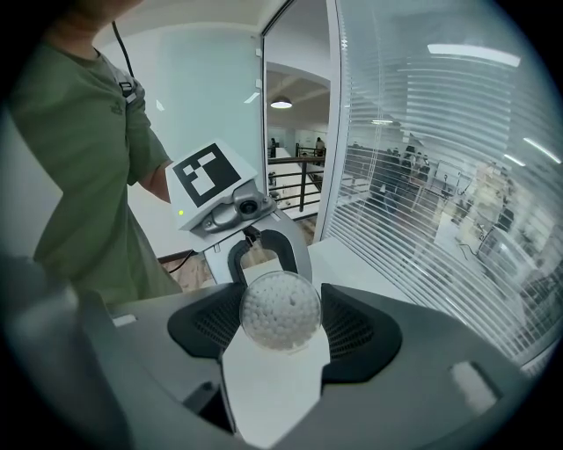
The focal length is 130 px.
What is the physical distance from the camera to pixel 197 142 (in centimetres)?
90.7

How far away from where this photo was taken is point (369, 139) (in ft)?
1.22

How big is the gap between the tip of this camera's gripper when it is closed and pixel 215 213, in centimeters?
8.2

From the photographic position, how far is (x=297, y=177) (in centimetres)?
202.1

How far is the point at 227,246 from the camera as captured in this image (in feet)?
0.39

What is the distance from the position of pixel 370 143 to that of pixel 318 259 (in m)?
0.47

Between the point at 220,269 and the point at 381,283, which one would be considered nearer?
the point at 220,269

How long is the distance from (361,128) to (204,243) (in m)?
0.56

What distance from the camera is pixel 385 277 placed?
40.2 cm

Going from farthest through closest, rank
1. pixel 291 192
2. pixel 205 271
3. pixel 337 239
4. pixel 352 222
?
pixel 291 192
pixel 205 271
pixel 337 239
pixel 352 222

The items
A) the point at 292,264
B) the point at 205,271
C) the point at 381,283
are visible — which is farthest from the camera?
the point at 205,271

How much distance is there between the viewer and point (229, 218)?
117mm

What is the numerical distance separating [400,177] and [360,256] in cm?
33.8

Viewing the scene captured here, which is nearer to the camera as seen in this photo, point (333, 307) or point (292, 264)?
point (333, 307)

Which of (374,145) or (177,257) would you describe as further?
(177,257)

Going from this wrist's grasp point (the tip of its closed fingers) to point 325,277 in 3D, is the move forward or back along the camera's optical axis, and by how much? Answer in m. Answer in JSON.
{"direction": "forward", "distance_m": 0.317}

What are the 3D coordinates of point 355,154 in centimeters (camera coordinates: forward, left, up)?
(43.8, -27.3, 25.0)

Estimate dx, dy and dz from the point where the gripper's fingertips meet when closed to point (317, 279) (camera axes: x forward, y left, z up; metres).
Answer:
(0.309, -0.119, -0.147)

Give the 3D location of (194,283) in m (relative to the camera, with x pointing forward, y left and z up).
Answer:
(1.143, 0.916, -0.653)

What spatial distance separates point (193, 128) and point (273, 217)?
4.121ft

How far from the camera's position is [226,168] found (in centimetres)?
11.1

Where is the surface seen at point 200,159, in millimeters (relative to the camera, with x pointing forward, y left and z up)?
(106, 78, 57)

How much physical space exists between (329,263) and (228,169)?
47.6 centimetres

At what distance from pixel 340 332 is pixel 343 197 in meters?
0.56

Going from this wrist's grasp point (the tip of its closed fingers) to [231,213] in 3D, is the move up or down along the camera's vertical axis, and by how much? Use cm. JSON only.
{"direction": "up", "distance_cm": 6.0}

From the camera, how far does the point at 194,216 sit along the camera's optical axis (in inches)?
3.87

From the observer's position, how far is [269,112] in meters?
2.72
